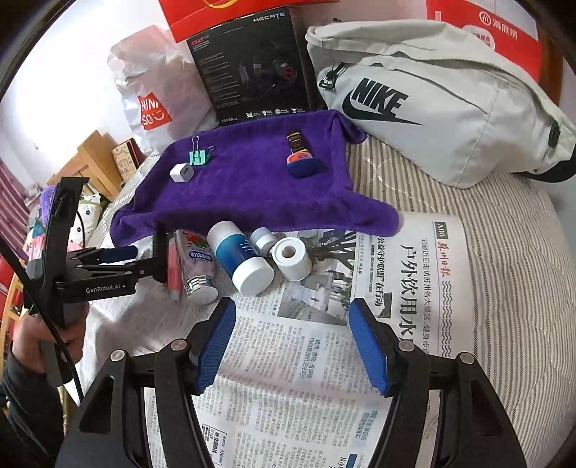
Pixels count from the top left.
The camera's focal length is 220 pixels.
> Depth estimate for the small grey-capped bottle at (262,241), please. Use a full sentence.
The range from the camera to the small grey-capped bottle at (262,241) is 20.8 cm.
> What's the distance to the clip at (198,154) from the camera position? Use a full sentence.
The depth of the clip at (198,154) is 34.4 cm.
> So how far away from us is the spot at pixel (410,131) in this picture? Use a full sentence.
The spot at pixel (410,131) is at a depth of 22.2 cm.
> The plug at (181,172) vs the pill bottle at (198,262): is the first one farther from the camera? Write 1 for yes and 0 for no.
1
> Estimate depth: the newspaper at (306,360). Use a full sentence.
Seen from the camera, the newspaper at (306,360) lies at a depth of 15.9 cm.
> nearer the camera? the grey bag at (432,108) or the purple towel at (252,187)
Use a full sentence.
Of the grey bag at (432,108) and the purple towel at (252,187), the shallower in depth is the grey bag.
